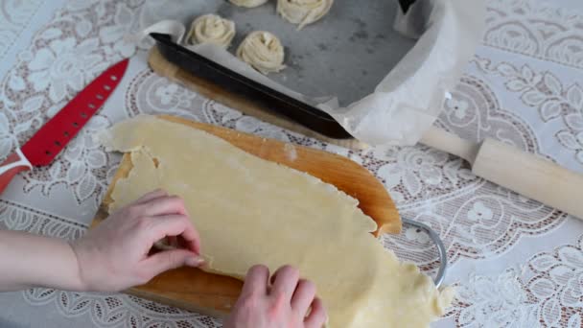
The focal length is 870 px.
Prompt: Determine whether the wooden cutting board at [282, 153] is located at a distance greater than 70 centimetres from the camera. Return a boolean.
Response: True

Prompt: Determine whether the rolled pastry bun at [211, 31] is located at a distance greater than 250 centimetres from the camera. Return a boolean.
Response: False

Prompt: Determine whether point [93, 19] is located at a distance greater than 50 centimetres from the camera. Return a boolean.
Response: True

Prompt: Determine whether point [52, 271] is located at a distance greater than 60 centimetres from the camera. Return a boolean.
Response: True

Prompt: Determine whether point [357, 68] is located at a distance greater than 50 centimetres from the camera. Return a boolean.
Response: True

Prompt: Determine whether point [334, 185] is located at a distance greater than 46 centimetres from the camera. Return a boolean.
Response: True

